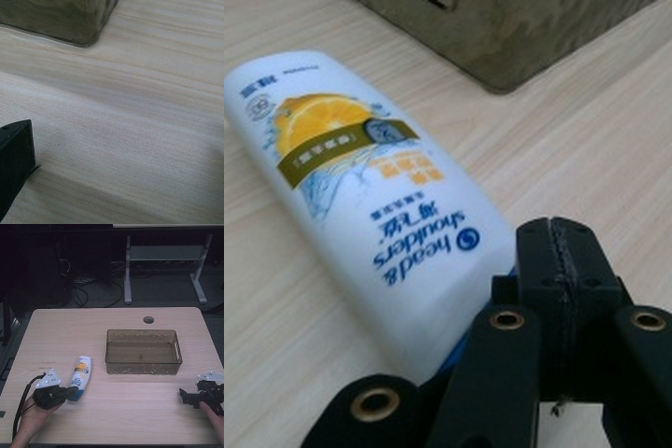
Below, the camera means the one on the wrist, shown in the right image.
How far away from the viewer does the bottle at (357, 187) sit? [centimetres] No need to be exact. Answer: Approximately 14 cm.
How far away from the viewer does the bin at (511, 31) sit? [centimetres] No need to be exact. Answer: Approximately 19 cm.
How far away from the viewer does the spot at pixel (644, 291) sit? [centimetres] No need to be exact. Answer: Approximately 16 cm.
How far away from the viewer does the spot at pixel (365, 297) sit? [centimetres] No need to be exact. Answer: Approximately 13 cm.
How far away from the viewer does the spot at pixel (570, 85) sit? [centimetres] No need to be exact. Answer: Approximately 23 cm.
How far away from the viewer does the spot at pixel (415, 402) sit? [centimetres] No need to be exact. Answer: Approximately 6 cm.
